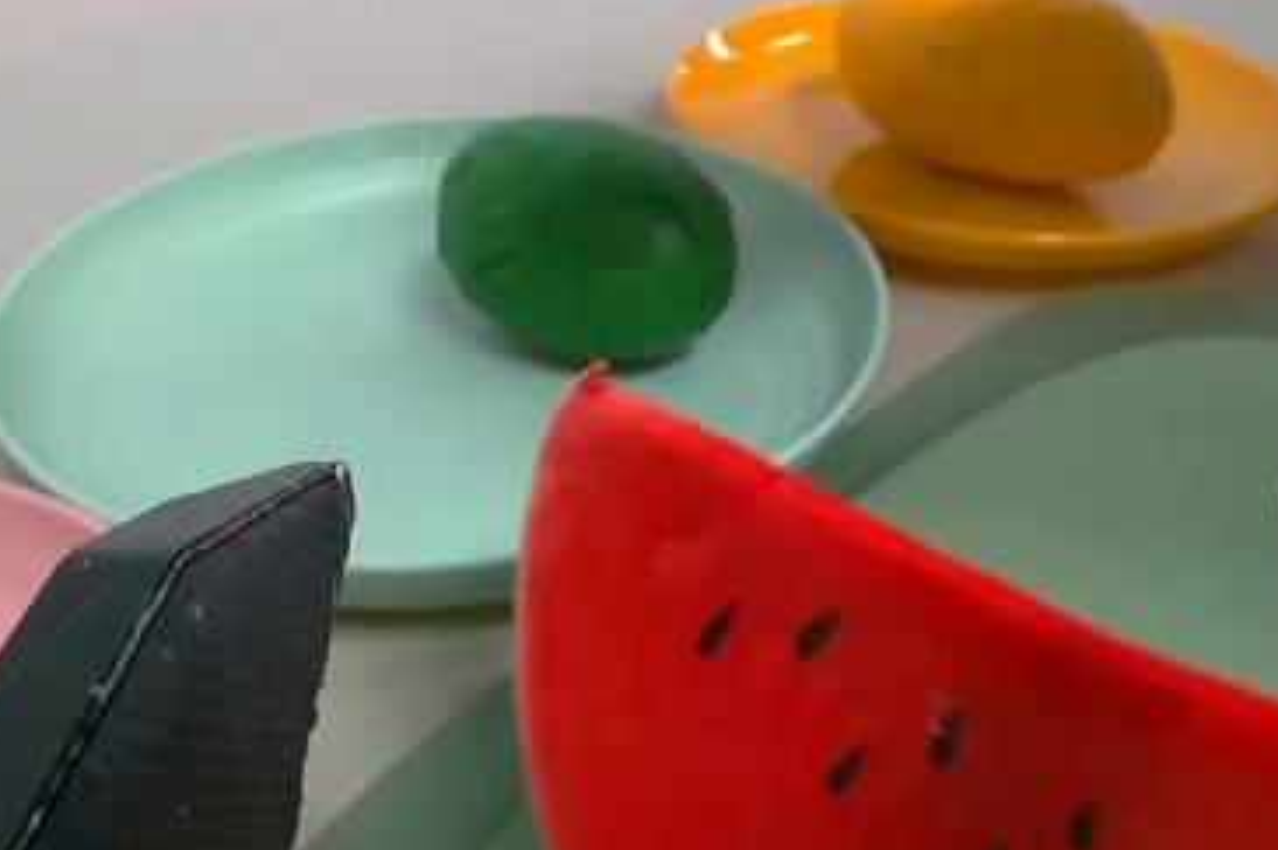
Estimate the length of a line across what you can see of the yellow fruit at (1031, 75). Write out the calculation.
Real span ≈ 9.0 cm
Endpoints: (843, 38), (1172, 104)
Span in pixels = √((1172 − 843)² + (104 − 38)²) = 336 px
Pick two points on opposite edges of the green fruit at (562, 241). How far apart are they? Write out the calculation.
Real span ≈ 6.6 cm
Endpoints: (439, 241), (733, 241)
Span in pixels = 733 − 439 = 294 px
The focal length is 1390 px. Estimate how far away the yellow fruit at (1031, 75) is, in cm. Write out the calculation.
Depth = focal length × real span ÷ span in pixels = 1390 × 9.0 ÷ 336 = 37.2 cm
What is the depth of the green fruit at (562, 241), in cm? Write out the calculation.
Depth = focal length × real span ÷ span in pixels = 1390 × 6.6 ÷ 294 = 31.2 cm
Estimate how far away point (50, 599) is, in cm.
7.3
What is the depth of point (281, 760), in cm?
8.8
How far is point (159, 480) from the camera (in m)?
0.27
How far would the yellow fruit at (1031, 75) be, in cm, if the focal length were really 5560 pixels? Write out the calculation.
Depth = focal length × real span ÷ span in pixels = 5560 × 9.0 ÷ 336 = 148.9 cm
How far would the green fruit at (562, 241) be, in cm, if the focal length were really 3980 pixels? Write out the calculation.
Depth = focal length × real span ÷ span in pixels = 3980 × 6.6 ÷ 294 = 89.3 cm
